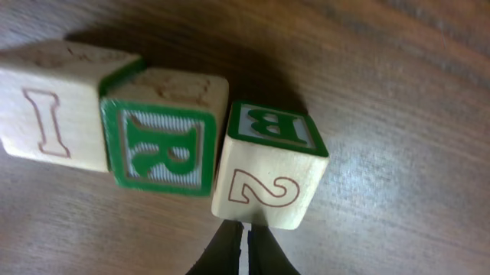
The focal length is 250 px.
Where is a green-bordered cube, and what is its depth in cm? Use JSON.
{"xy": [164, 110], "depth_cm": 6.2}
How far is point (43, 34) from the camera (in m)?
0.085
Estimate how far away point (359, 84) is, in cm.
8.7
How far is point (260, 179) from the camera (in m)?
0.071
